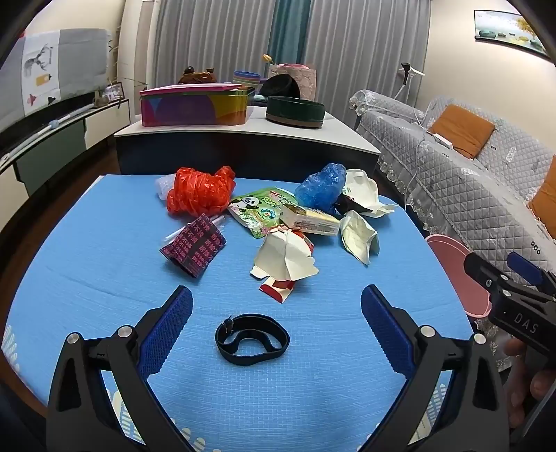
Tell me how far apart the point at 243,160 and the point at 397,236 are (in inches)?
12.77

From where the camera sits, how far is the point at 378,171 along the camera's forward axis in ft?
4.192

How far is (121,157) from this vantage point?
14.54 inches

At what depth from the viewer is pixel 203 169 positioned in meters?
0.408

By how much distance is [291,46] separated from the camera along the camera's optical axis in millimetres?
1474

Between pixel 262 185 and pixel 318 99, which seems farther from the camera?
pixel 318 99

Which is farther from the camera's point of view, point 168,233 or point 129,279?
point 168,233

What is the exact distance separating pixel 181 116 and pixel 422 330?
47.9cm

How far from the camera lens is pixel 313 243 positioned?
0.306 metres

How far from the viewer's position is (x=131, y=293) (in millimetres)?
195

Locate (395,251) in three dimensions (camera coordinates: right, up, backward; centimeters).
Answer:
(19.3, -4.0, -31.4)

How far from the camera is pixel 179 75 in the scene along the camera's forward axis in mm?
1603

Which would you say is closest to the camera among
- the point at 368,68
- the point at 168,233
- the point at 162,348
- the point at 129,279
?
the point at 162,348

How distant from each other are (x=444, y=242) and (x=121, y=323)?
65.7cm

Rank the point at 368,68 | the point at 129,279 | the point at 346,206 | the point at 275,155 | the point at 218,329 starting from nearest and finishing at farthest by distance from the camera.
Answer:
1. the point at 218,329
2. the point at 129,279
3. the point at 346,206
4. the point at 275,155
5. the point at 368,68

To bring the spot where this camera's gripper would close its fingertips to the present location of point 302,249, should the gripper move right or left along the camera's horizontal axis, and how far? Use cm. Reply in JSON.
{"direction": "right", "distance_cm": 2.7}

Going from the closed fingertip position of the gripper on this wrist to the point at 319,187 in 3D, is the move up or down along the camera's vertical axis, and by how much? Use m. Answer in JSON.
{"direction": "up", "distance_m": 0.091}

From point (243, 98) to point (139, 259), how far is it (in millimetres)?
349

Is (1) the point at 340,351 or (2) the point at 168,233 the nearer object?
(1) the point at 340,351

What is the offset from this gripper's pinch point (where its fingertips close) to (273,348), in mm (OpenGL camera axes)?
(-4, -74, -39)

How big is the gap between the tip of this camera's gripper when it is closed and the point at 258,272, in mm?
124

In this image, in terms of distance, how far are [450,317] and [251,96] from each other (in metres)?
0.594

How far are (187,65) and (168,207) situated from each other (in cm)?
214.6

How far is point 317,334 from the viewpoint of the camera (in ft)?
0.652

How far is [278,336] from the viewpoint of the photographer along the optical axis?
186mm

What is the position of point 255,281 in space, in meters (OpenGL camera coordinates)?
(-0.026, -0.063, -0.242)

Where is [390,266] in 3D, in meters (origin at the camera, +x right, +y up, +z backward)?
(0.168, -0.060, -0.287)
